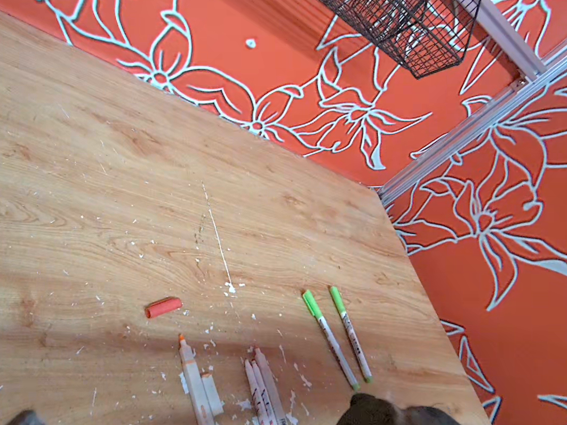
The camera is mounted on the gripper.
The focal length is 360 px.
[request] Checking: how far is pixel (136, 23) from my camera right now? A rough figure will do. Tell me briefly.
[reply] Pixel (136, 23) appears at a camera distance of 56 cm.
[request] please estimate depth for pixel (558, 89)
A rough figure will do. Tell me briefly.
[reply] The camera sees pixel (558, 89) at a depth of 87 cm.
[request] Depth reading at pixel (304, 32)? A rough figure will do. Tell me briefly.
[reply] Pixel (304, 32) lies at roughly 67 cm from the camera.
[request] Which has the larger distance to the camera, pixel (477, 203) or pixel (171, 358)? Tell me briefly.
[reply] From the camera's viewpoint, the farther of pixel (477, 203) and pixel (171, 358) is pixel (477, 203).
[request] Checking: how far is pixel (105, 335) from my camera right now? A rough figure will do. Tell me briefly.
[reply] Pixel (105, 335) sits 32 cm from the camera.
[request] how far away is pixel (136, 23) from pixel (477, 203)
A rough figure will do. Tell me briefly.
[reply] The actual distance between pixel (477, 203) and pixel (136, 23) is close to 81 cm.
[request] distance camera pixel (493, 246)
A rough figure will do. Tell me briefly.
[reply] The camera sees pixel (493, 246) at a depth of 88 cm.
